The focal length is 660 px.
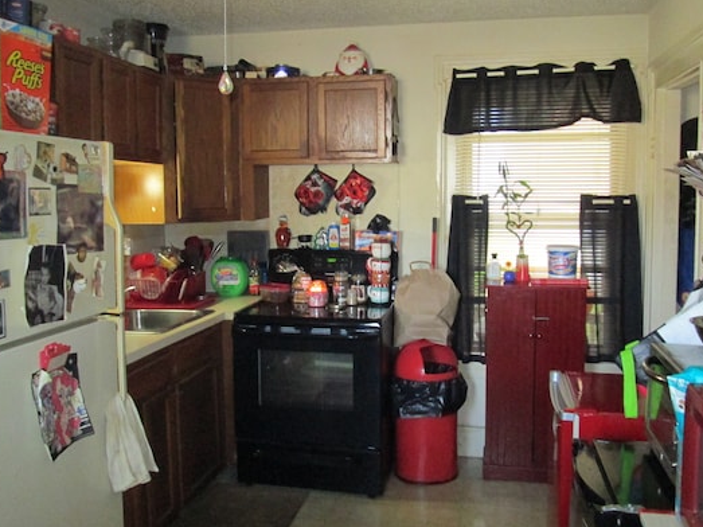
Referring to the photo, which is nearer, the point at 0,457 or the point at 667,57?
the point at 0,457

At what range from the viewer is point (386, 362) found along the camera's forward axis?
335 centimetres

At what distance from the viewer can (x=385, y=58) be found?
3.74 meters

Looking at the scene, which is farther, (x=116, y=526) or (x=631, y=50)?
(x=631, y=50)

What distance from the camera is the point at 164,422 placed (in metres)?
2.87

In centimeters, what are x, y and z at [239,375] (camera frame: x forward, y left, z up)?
(335, 57, -57)

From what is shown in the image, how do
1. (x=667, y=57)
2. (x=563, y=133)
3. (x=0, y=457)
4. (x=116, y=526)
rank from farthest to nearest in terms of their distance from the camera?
(x=563, y=133) > (x=667, y=57) > (x=116, y=526) > (x=0, y=457)

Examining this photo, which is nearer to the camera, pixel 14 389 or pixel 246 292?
pixel 14 389

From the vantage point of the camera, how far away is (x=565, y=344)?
3.35 m

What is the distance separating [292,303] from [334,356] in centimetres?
52

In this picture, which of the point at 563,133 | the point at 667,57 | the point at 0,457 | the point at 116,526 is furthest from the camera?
the point at 563,133

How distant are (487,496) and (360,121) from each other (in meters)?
2.04

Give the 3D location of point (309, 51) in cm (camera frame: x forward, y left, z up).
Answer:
(382, 24, 124)

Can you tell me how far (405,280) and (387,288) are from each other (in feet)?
0.37

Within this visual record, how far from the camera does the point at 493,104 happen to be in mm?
3607

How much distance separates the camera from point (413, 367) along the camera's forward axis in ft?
11.0

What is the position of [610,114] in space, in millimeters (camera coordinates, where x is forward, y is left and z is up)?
(3496, -1376, 789)

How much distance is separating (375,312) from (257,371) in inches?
26.4

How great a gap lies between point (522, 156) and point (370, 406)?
63.8 inches

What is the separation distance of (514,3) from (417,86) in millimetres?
689

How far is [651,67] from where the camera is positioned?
3.42 m

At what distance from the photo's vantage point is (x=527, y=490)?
11.1ft

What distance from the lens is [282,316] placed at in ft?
10.8
